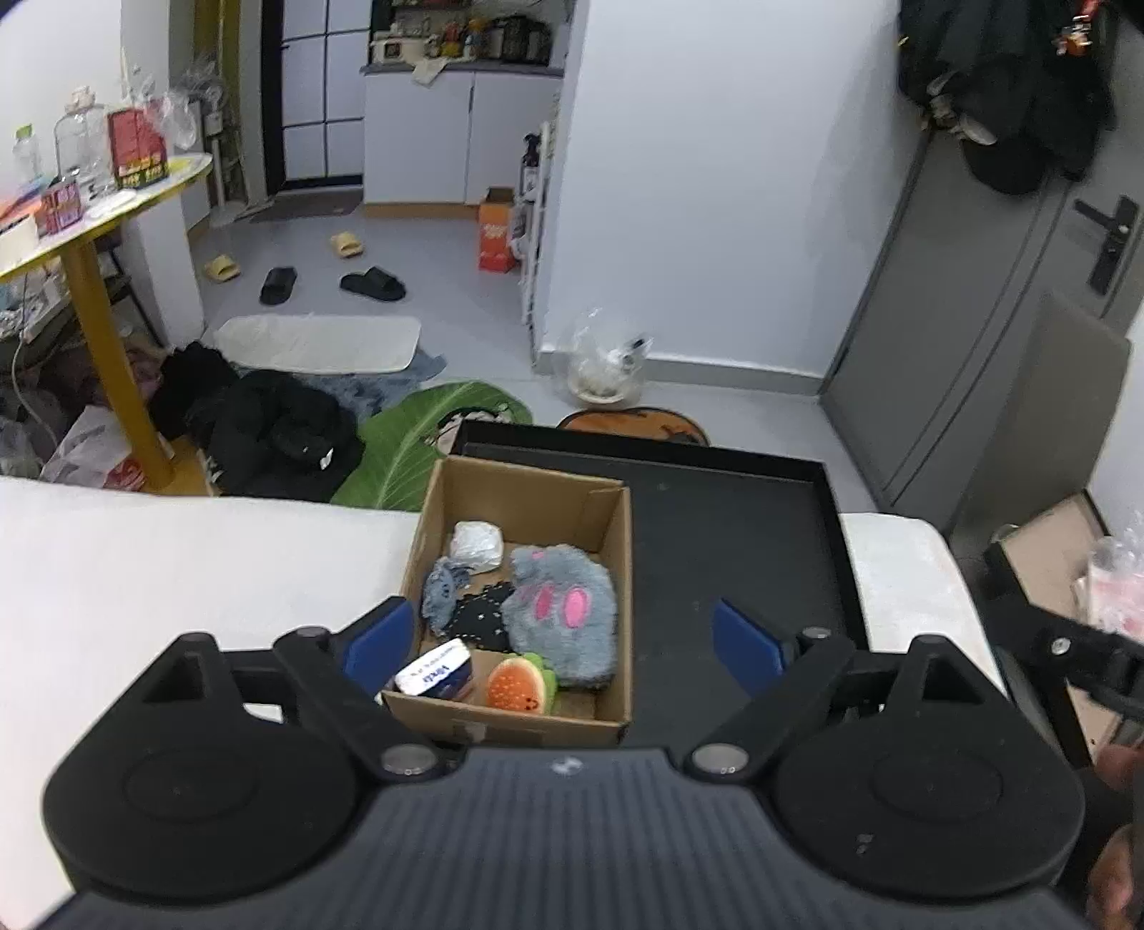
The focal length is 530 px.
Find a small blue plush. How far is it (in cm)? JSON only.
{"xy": [558, 612], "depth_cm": 34.4}
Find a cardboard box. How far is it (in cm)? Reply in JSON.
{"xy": [494, 217], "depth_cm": 161.9}
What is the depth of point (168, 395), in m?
1.03
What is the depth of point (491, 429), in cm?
52.6
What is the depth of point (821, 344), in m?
1.37
